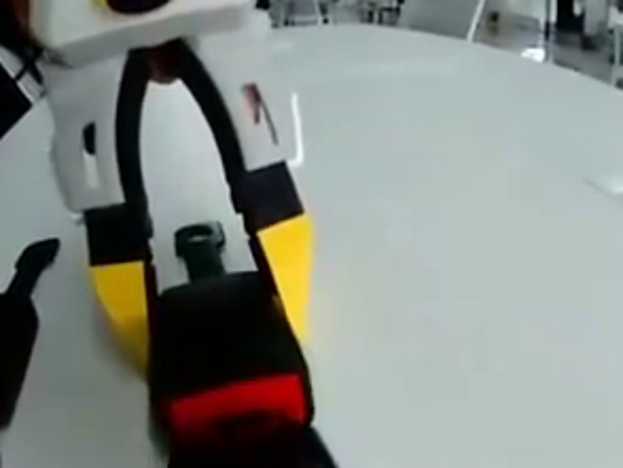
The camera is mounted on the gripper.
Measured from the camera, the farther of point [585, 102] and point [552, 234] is point [585, 102].
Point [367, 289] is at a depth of 215 millimeters.
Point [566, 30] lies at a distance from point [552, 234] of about 6502 millimeters.
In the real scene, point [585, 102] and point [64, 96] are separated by 738 millimeters, point to point.
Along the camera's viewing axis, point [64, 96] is 138 millimeters out.
